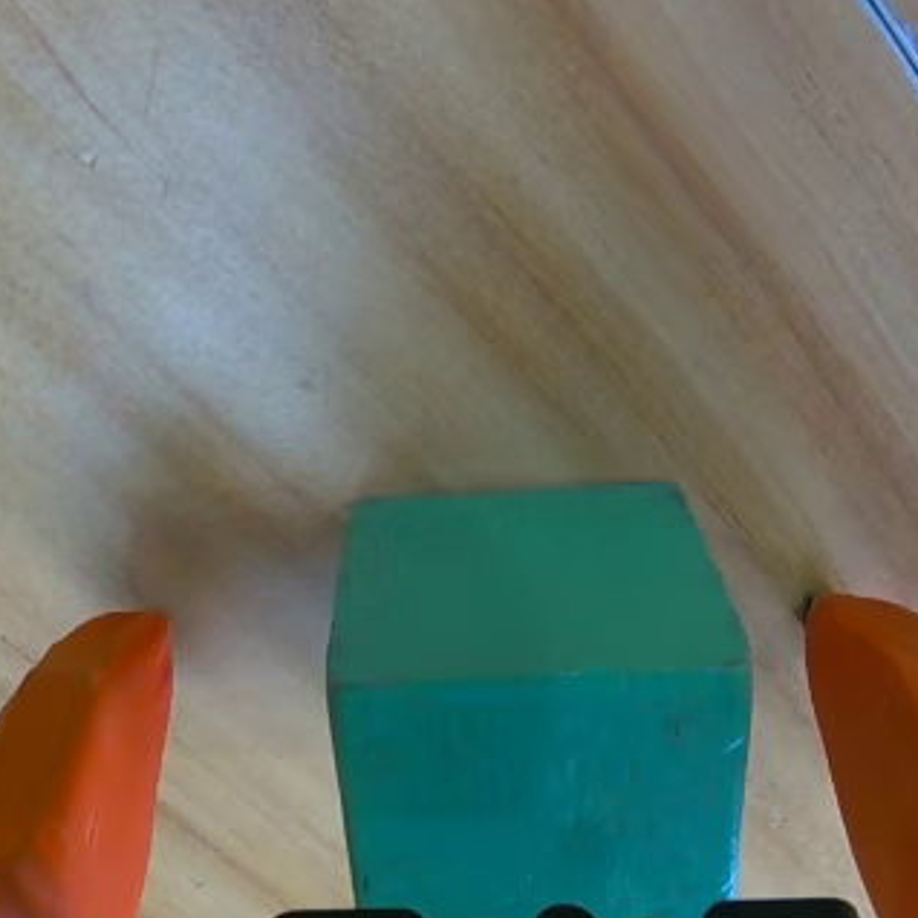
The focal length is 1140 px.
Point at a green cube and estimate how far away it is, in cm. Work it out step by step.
Location: (541, 674)
Edges: (333, 721), (751, 701)
Size in the image = sqrt((751 - 333)**2 + (721 - 701)**2) = 418 px
Real size ~ 3.8 cm
Depth = focal length * real size / size in the image = 1140 * 3.8 / 418 = 10.4 cm
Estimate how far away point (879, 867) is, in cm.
11.9
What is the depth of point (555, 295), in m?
0.127
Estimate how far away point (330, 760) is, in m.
0.161
